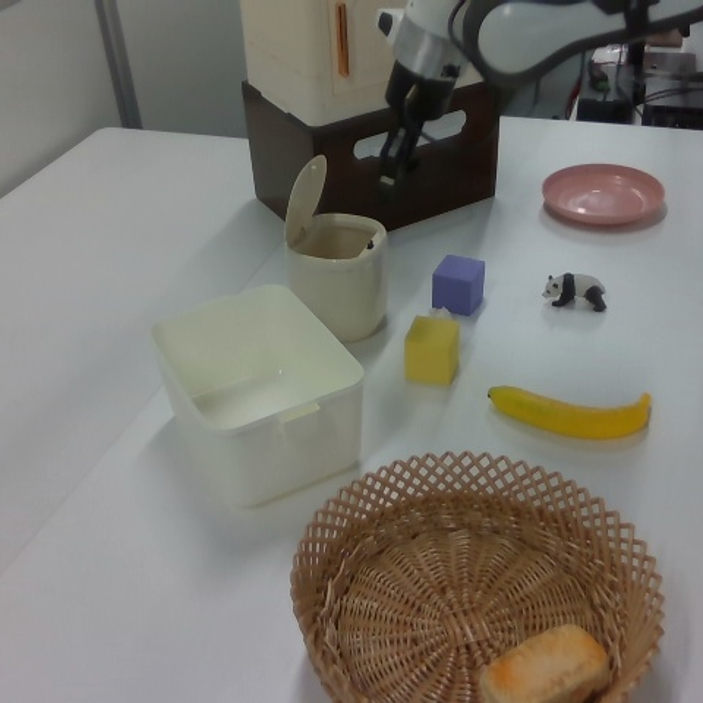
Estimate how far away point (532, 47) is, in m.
0.84
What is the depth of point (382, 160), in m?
1.05
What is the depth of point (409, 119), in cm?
103.0
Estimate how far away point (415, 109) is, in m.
1.02
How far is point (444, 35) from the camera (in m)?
0.96
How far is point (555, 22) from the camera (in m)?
0.83
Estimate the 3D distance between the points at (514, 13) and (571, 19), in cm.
5.3
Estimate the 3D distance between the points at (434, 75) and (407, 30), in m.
0.06
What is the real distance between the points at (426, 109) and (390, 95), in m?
0.05
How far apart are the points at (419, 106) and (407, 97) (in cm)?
1.7
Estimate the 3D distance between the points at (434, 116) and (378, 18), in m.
0.13
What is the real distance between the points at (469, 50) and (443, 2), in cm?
8.7
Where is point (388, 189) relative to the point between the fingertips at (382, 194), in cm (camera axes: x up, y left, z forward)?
0.1, -0.6, -2.3
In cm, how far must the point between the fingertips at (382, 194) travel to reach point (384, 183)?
2.7
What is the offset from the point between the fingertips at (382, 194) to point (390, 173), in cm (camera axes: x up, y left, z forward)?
1.5, -0.6, -5.7
